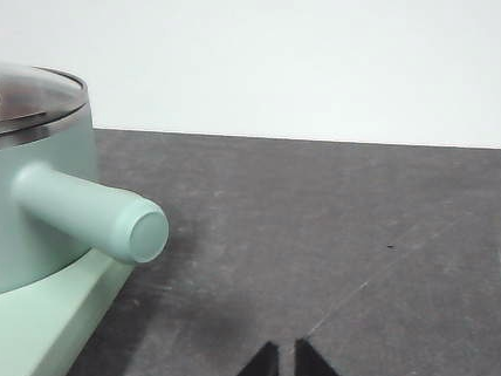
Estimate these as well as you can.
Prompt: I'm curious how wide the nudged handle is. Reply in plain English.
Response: It's about 2.7 centimeters across.

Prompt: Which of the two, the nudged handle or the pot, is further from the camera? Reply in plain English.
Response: Farther: the pot

